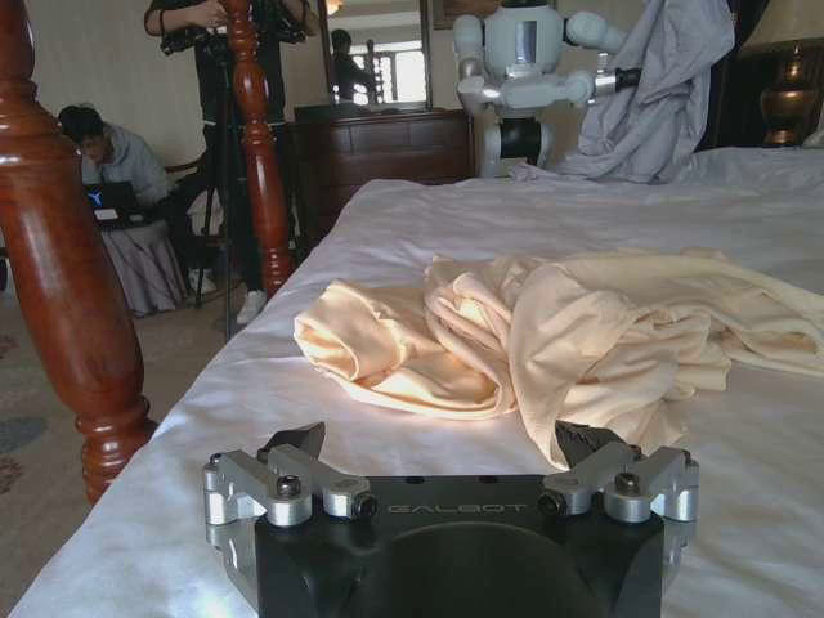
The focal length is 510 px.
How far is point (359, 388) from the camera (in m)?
0.41
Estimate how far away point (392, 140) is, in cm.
314.4
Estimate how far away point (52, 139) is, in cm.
48.0
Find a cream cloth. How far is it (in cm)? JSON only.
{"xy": [594, 337], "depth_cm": 40.0}
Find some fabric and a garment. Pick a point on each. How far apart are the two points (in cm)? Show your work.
Fabric: pixel (641, 131), depth ≈ 143.8 cm
Garment: pixel (350, 74), depth ≈ 339.1 cm
Difference in the image plane ≈ 153.8 cm
Depth difference = 339.1 - 143.8 = 195.3 cm
Straight-line distance = √(difference in the image plane² + depth difference²) = √(153.8² + 195.3²) = 248.6 cm
